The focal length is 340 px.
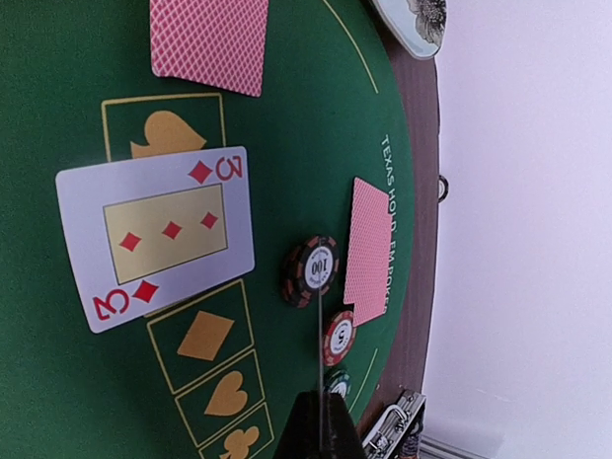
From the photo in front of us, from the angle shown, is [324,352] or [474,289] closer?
[324,352]

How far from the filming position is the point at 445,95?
1.240 ft

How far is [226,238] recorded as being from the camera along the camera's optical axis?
155 mm

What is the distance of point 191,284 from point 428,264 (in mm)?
336

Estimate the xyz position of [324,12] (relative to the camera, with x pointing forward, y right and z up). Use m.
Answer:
(0.180, 0.011, 0.136)

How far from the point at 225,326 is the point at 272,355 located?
4.7cm

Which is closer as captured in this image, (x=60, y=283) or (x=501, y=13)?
(x=60, y=283)

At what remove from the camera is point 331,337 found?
0.218 metres

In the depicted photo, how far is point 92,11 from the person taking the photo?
0.086 m

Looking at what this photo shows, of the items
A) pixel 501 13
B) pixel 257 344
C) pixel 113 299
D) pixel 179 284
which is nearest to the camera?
pixel 113 299

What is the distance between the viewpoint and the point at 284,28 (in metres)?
0.159

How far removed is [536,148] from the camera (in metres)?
0.329

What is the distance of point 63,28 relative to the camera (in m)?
0.080

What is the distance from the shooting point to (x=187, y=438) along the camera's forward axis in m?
0.149

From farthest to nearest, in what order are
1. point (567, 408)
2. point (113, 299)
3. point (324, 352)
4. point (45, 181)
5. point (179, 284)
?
point (567, 408) → point (324, 352) → point (179, 284) → point (113, 299) → point (45, 181)

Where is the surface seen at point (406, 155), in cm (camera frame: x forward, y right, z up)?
(29.5, 9.2, 6.8)

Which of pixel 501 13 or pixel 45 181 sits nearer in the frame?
pixel 45 181

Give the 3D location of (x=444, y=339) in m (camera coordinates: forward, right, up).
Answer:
(0.495, 0.226, -0.179)

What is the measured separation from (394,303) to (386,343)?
0.044m

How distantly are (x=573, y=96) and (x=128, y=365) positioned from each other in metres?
0.463

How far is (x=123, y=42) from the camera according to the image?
100 millimetres

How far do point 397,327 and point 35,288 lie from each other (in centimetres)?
34.2

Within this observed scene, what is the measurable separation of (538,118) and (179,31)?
38.8cm
